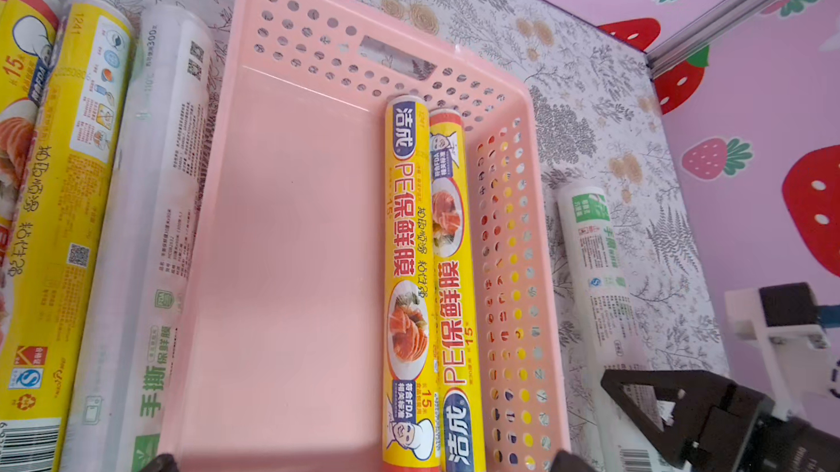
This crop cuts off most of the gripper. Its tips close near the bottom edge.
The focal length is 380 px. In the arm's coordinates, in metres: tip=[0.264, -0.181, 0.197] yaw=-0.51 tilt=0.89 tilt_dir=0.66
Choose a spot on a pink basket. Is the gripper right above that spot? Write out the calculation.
Pink basket: pixel (273, 419)
Spot straight below the gripper: (251, 420)
Offset right in the image ≈ 0.014 m
Offset up in the image ≈ 0.001 m
Image right, in the arm's axes = (cos(yaw), sin(yaw)) = (cos(-0.51), sin(-0.51)) = (0.873, -0.488)
Image up, in the arm's axes = (-sin(yaw), cos(yaw)) = (0.488, 0.873)
Move = offset right × image right + offset up × image up = 0.014 × (0.873, -0.488) + 0.001 × (0.488, 0.873) = (0.013, -0.006) m
New position = tip + move = (0.264, -0.181) + (0.013, -0.006) = (0.277, -0.187) m
Distance to move = √(0.013² + (-0.006)²) = 0.014 m
Lined up (within 0.02 m)? 0.014 < 0.02, so yes
